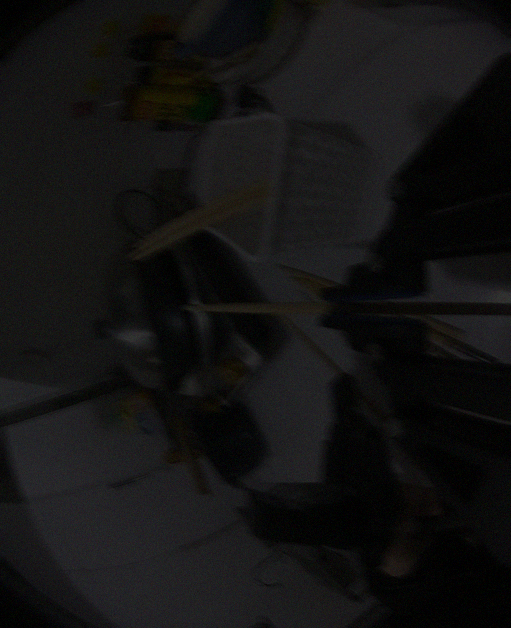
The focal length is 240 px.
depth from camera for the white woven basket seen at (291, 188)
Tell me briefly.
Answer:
Around 13.2 centimeters.
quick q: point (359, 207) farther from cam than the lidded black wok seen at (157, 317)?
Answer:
no
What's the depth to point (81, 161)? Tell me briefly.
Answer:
I'd say 31.9 centimeters.
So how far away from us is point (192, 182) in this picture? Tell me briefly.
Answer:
Somewhere near 48.0 centimeters.
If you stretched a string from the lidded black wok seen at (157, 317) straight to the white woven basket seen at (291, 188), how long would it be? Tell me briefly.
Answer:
Estimated: 27.4 centimeters.
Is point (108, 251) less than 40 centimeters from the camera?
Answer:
no
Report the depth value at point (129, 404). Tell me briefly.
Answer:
Approximately 90.4 centimeters.
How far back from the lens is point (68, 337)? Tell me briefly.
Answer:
Roughly 66.2 centimeters from the viewpoint.
